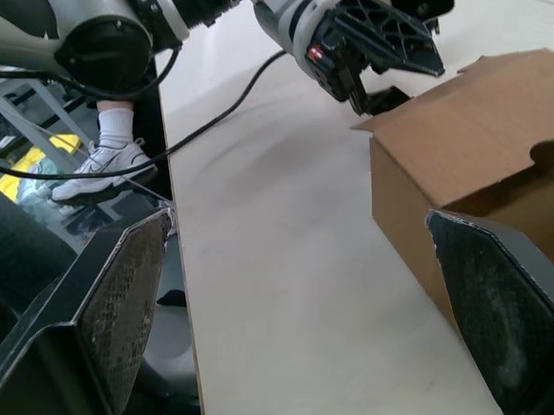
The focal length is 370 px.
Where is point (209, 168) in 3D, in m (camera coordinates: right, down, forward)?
(-0.066, -0.039, 0.360)

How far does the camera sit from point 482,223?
0.08 meters

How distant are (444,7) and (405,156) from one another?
0.13m

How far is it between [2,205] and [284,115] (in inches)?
27.51

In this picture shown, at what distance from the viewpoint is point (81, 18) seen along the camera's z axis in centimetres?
23.5

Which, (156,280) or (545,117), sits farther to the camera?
(545,117)

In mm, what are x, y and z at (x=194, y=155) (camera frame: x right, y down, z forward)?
(-85, -55, 381)

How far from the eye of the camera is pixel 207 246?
300mm

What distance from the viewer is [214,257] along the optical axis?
290 mm

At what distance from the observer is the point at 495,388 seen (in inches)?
2.91

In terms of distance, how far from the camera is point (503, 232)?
0.07m

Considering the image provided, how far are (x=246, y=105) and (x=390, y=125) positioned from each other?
0.797 feet

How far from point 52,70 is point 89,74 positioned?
0.02 metres

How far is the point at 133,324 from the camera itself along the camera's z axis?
7.6 cm

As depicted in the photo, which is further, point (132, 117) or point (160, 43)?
point (132, 117)

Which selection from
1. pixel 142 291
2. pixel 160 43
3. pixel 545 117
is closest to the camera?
pixel 142 291

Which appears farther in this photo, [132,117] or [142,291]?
[132,117]

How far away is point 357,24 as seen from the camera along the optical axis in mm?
208

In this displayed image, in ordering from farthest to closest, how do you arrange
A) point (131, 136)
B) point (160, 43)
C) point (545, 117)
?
point (131, 136) > point (160, 43) > point (545, 117)

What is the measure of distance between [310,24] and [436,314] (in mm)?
192

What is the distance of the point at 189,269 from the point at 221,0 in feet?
0.66

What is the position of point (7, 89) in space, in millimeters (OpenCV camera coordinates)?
(-768, -337, 1028)

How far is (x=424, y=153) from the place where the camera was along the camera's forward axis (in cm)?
17.4
